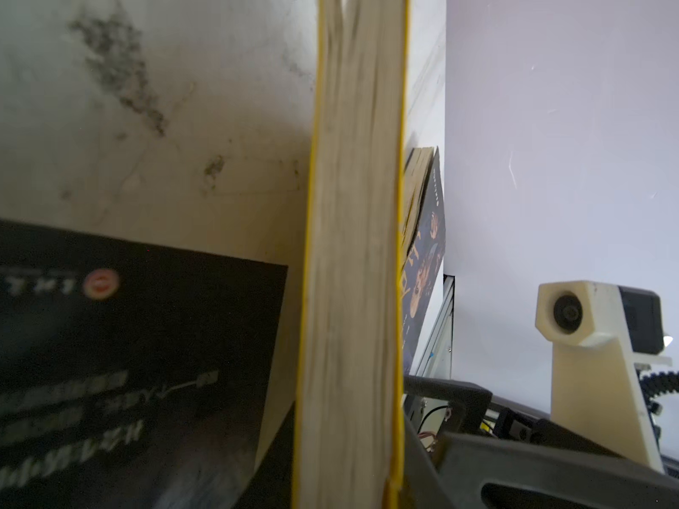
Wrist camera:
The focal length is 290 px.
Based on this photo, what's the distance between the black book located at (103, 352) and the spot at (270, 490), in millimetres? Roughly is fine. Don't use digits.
forty-seven millimetres
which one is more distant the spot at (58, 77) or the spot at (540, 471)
the spot at (540, 471)
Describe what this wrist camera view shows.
A book is seen edge-on in the middle of the view, apparently held by a dark gripper, with its pages facing the camera. A dark book with blurry light lettering lies on a pale, stained surface to the left, and another dark book with pictures on its cover is behind on the right. A pale wall and a cream-coloured device with a round lens fill the right side.
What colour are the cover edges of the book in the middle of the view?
The cover edges are yellow.
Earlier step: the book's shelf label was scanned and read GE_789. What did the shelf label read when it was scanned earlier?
The shelf label read GE_789.
